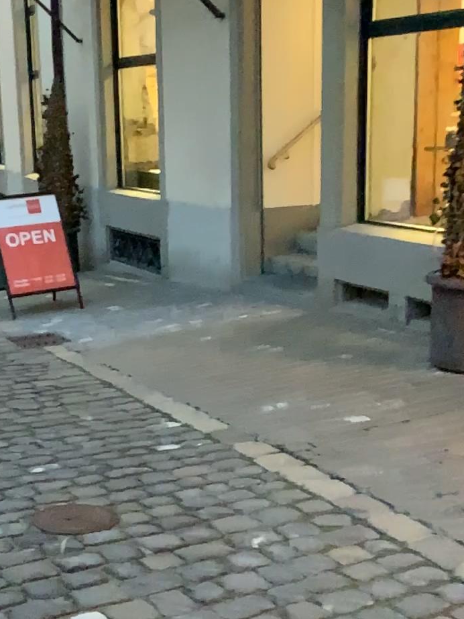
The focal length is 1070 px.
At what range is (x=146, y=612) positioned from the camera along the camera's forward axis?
302cm

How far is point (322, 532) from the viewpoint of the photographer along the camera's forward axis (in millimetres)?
3630

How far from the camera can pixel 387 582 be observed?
10.5 ft

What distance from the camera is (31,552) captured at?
343 cm
